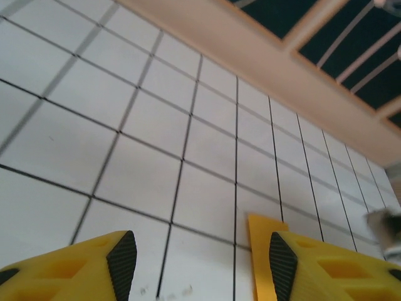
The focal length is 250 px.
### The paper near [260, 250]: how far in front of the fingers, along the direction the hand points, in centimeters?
Roughly 19.0 cm ahead of the tips.

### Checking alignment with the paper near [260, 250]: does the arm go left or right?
Pretty sure it's right.

